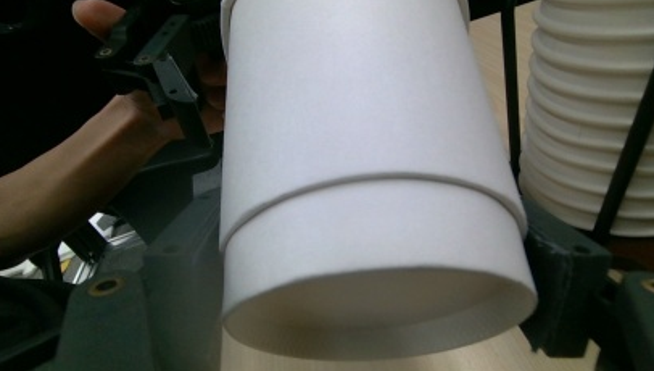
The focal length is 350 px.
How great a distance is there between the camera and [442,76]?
66mm

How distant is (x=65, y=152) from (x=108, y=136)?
46mm

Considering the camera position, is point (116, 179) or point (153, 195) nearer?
point (116, 179)

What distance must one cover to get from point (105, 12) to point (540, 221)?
21.4 cm

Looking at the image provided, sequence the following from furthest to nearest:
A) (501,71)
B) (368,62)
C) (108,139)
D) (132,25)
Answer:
(501,71) > (108,139) > (132,25) > (368,62)

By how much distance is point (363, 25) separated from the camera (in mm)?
65

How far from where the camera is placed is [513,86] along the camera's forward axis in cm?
19.9

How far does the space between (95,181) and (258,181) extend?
0.276m

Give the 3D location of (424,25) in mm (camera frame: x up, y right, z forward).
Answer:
(32, 20, 70)

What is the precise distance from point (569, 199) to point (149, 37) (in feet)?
0.753

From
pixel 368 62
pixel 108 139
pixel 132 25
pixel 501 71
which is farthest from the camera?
pixel 501 71

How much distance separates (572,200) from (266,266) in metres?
0.188

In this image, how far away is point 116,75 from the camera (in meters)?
0.155

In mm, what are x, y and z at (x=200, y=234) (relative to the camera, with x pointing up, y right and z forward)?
(-9, -24, 65)

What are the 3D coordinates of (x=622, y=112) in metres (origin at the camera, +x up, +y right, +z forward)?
(0.030, 0.120, 0.142)

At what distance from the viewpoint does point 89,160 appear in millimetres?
262

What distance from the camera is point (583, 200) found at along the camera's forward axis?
176 mm

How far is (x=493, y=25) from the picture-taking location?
0.472 metres

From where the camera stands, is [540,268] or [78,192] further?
[78,192]

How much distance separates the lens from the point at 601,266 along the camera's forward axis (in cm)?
6.4

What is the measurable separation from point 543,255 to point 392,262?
0.136ft

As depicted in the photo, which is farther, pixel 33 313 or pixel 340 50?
pixel 33 313

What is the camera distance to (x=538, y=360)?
0.512ft
